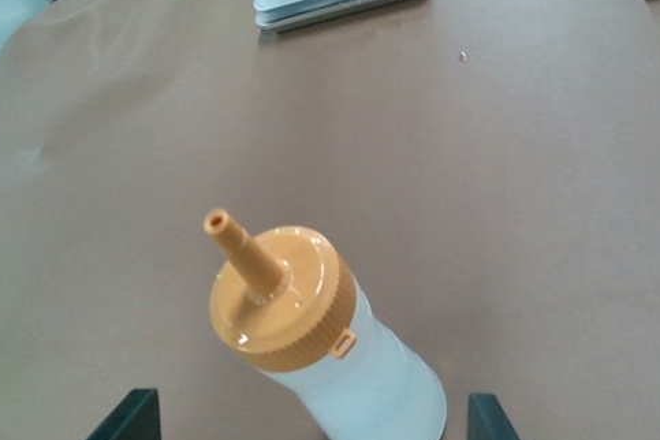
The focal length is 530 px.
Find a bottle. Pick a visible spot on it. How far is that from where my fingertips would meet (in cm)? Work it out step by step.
Where the fingertips would meet: pixel (318, 404), depth ≈ 16.4 cm
Bottle: pixel (290, 308), depth ≈ 18.2 cm
Ahead = object depth - fingertip depth = 18.2 - 16.4 = 1.8 cm
Right of the fingertips ≈ -1.1 cm
Down from the fingertips ≈ -2.7 cm
Straight-line distance = √(ahead² + right² + down²) = √(1.8² + (-1.1)² + (-2.7)²) = 3.4 cm
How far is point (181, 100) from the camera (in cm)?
59.1
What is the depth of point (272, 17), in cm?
58.5
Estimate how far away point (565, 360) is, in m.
0.295
